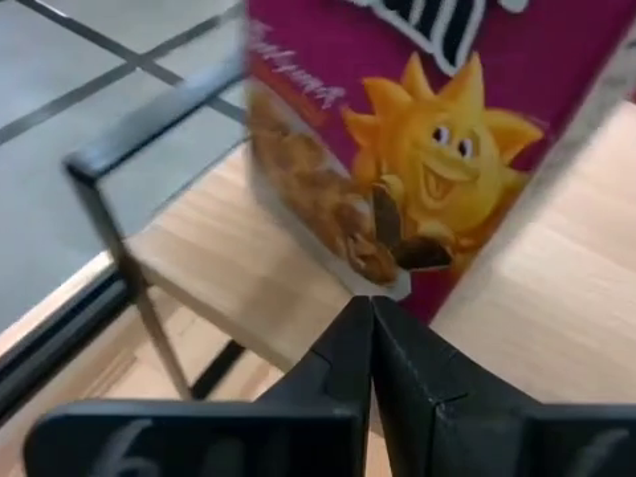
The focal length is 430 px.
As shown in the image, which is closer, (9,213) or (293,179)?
(293,179)

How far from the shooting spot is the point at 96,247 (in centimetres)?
125.7

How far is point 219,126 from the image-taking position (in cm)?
161.6

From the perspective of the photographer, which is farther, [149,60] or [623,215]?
[149,60]

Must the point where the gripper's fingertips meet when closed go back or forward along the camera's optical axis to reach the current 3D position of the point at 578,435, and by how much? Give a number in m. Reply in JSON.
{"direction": "back", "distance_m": 0.074}

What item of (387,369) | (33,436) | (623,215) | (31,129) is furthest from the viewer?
(31,129)

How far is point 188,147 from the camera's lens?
5.030 feet

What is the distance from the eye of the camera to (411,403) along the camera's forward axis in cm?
6.9

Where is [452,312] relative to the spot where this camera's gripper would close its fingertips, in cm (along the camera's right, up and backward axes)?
(2.3, -0.1, -0.9)

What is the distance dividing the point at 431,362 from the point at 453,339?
0.048m

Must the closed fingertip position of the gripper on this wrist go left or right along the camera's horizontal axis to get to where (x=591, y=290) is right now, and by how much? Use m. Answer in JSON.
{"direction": "right", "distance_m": 0.070}

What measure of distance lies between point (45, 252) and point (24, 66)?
0.934 metres

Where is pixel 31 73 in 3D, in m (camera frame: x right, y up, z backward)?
(-1.107, 0.638, -1.694)

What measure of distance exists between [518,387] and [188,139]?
5.202 feet

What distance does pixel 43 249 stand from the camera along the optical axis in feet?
4.055

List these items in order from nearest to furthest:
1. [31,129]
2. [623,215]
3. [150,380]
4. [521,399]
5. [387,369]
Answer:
[521,399] < [387,369] < [623,215] < [150,380] < [31,129]

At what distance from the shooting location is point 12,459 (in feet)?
0.710

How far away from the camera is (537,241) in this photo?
0.453 feet

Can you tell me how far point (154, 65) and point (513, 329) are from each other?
1977mm

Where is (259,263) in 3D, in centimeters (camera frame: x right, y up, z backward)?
(-1.7, -0.7, -12.3)

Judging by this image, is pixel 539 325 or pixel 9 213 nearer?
pixel 539 325

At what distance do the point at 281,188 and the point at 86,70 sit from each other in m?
1.962

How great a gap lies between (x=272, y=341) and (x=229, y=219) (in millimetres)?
41

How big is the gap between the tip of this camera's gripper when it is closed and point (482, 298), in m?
0.036

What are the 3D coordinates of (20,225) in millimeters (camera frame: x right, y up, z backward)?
(-866, 37, -1278)

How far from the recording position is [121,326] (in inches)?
10.29

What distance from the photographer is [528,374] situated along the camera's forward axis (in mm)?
110
